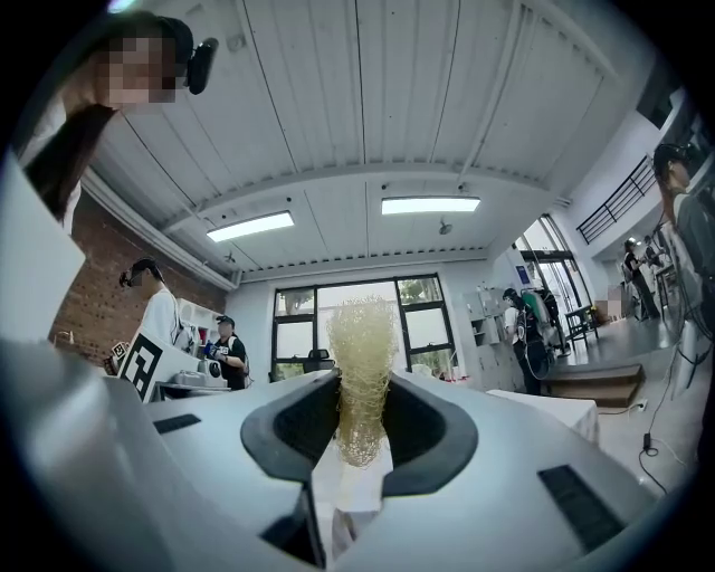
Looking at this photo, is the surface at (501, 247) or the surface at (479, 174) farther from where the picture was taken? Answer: the surface at (501, 247)
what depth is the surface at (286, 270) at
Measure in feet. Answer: about 10.6 ft
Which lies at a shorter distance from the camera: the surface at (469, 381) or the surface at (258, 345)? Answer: the surface at (469, 381)
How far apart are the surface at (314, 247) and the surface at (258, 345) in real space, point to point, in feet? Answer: about 6.9 ft
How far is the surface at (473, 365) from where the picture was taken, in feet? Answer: about 7.4 ft
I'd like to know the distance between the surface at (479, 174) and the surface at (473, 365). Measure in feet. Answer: about 8.9 ft
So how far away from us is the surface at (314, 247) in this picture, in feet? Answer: about 9.3 ft
